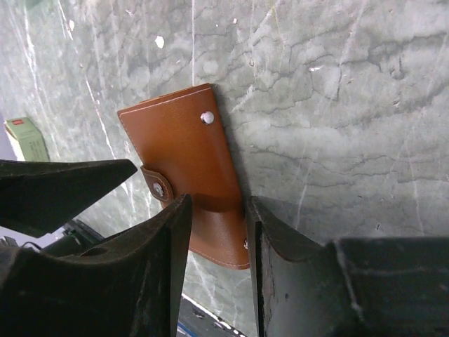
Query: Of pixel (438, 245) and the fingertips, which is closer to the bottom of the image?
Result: Pixel (438, 245)
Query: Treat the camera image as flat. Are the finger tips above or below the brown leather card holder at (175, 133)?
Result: Below
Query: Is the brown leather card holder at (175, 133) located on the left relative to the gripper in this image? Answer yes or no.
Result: Yes
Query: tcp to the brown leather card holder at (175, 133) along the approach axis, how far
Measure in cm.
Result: 2.2 centimetres
